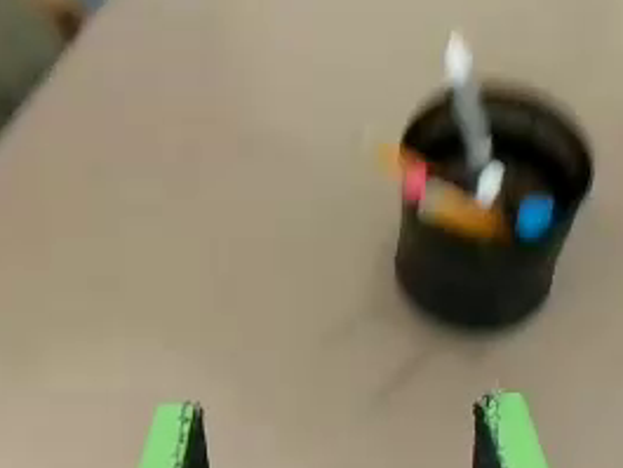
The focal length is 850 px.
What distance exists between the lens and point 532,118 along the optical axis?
14.23 inches

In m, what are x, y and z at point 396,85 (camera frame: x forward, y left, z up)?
(0.495, -0.050, 0.087)

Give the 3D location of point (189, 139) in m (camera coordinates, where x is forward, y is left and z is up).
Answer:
(0.480, 0.070, 0.053)

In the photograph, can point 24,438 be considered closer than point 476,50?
Yes

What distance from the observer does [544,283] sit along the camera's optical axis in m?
0.384

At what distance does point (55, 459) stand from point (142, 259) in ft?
0.374

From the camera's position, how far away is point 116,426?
390 millimetres

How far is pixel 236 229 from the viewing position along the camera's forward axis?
44.6 centimetres

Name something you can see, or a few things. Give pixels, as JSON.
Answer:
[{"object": "holder", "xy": [494, 208]}]

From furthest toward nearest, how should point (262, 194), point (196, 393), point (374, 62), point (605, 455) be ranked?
point (374, 62) > point (262, 194) > point (196, 393) > point (605, 455)

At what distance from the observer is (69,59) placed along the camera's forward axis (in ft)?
1.704

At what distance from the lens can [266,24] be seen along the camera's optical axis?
0.527 m

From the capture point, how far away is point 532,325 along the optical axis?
407 mm

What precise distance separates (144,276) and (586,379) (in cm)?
22.7

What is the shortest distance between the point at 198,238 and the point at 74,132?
0.362ft

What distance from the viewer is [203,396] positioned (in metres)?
0.397

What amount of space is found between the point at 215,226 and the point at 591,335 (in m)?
0.201

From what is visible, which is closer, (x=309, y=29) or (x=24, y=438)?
(x=24, y=438)
